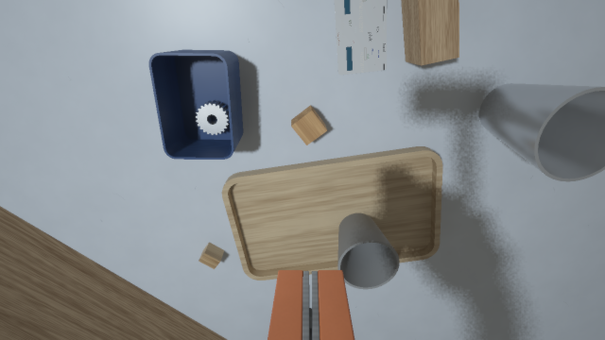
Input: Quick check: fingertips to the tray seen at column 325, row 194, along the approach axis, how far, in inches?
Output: 9.4 in
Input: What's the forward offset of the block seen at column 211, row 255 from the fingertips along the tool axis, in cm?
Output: 19.9 cm
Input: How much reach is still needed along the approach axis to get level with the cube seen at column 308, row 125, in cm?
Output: 23.2 cm
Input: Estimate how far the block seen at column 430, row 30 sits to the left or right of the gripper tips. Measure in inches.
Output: 4.4 in right
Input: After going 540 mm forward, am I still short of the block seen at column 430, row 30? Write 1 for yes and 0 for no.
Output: 0
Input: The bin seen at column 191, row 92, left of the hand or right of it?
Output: Left
